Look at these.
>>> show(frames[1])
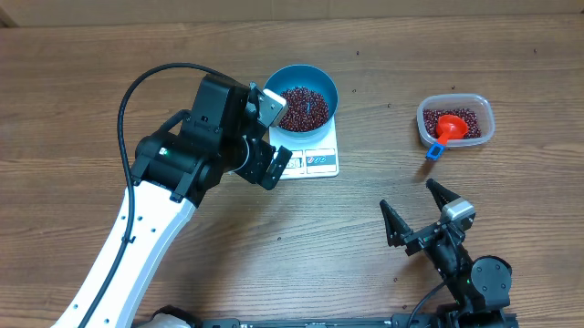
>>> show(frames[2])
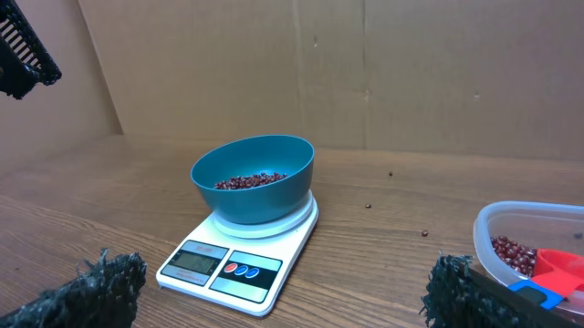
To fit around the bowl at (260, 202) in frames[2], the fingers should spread 136 mm.
